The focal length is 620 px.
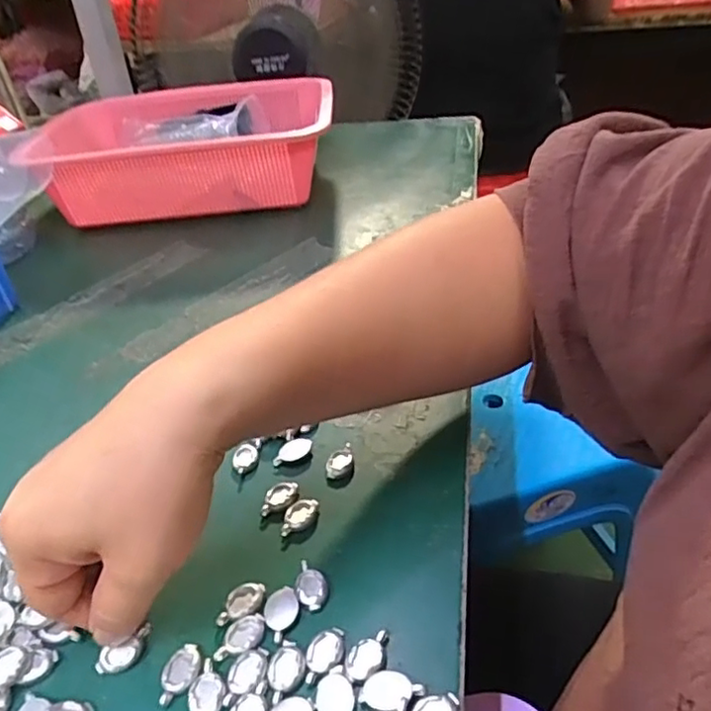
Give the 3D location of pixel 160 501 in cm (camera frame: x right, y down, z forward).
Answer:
(-6.7, 5.0, 20.9)

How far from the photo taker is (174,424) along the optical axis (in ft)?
0.700

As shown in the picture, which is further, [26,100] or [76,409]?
[26,100]

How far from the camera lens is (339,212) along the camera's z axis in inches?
23.60

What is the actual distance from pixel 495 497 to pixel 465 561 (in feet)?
1.208

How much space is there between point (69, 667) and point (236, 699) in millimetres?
73

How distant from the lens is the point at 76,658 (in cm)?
24.6

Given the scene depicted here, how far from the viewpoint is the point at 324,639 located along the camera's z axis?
24.1cm

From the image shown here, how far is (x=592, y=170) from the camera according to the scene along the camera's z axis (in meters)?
0.269

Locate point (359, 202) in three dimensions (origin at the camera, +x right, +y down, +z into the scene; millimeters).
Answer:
(4, -151, 613)

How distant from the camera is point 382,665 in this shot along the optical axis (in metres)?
0.231

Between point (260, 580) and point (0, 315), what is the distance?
34.0 centimetres

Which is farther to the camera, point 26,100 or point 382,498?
point 26,100

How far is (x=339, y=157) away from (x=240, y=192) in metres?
0.163

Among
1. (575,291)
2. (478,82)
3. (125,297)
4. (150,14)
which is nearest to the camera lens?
(575,291)

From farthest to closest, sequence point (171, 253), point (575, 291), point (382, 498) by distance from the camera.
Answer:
point (171, 253) > point (382, 498) > point (575, 291)

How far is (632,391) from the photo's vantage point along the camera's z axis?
26.3cm

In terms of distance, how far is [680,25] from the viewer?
4.539 feet

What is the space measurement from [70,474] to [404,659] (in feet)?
0.467

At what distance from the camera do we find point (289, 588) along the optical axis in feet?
0.861

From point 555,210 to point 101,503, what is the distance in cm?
21.8

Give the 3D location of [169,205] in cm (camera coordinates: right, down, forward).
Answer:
(-17.7, -14.3, 58.8)

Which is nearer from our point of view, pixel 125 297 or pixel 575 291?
pixel 575 291
